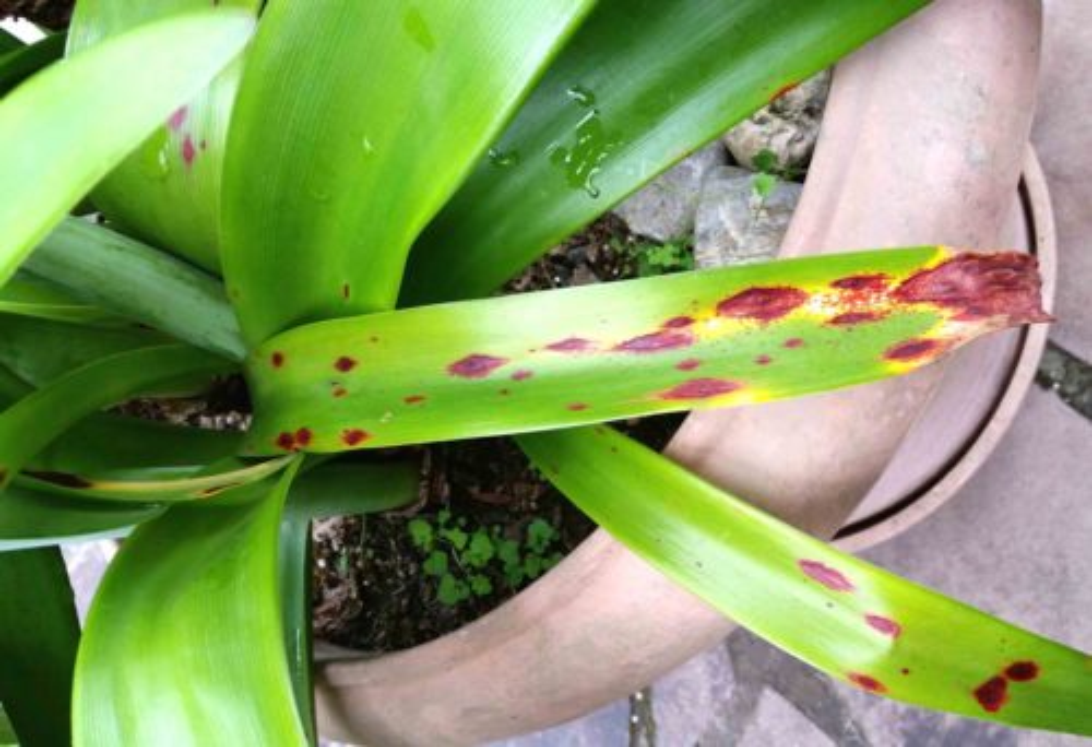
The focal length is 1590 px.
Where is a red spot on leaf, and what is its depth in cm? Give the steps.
Pixel: (981, 287)
Edge pixels: (900, 285), (1038, 289)
Size in pixels = √((1038 - 900)² + (289 - 285)²) = 138 px
Real size ≈ 4.9 cm
Depth = focal length · real size / size in pixels = 1590 · 4.9 / 138 = 56.5 cm
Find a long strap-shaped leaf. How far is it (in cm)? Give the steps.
Pixel: (627, 346)
Edge pixels: (254, 398), (1034, 293)
Size in pixels = √((1034 - 254)² + (398 - 293)²) = 787 px
Real size ≈ 29.2 cm
Depth = focal length · real size / size in pixels = 1590 · 29.2 / 787 = 59.0 cm
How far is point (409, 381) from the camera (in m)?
0.619
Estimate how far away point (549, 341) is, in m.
0.595
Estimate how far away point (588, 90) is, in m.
0.663
